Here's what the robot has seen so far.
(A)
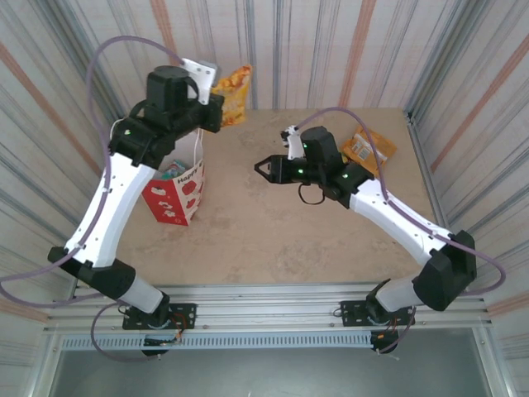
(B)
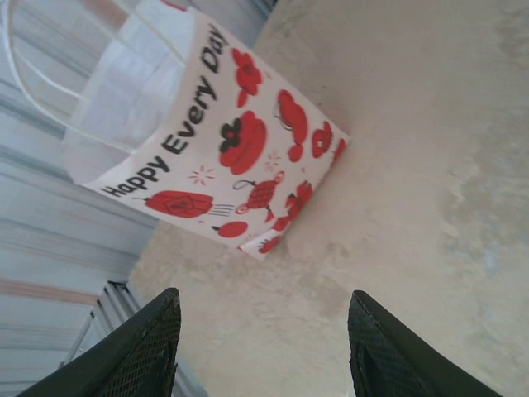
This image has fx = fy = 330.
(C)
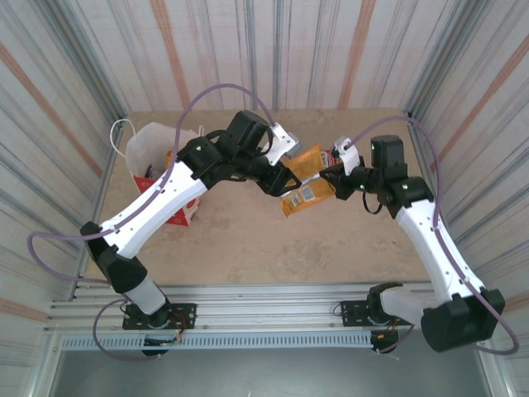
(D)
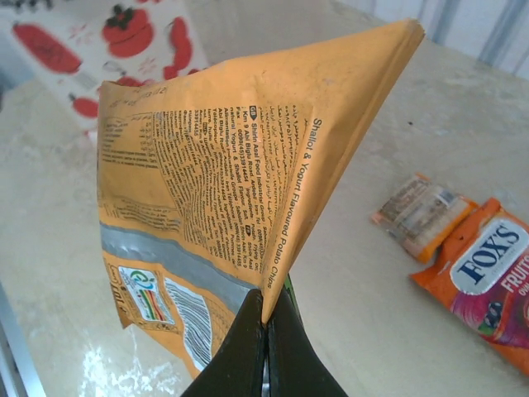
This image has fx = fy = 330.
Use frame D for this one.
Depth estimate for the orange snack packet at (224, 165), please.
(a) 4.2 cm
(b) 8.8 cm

(b) 8.8 cm

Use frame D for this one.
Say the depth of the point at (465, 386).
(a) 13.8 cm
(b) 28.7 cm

(b) 28.7 cm

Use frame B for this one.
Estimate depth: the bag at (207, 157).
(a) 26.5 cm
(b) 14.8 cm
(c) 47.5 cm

(a) 26.5 cm

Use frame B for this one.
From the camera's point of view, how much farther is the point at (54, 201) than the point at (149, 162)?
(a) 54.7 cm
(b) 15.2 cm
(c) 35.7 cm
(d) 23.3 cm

(c) 35.7 cm

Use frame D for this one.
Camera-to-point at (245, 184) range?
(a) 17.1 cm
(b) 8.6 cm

(b) 8.6 cm

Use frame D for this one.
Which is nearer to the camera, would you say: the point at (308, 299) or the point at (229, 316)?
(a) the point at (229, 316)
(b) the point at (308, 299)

(a) the point at (229, 316)

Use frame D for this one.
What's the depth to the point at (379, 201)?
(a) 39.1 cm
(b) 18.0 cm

(a) 39.1 cm

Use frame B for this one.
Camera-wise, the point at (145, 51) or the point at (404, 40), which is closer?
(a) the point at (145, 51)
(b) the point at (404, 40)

(a) the point at (145, 51)

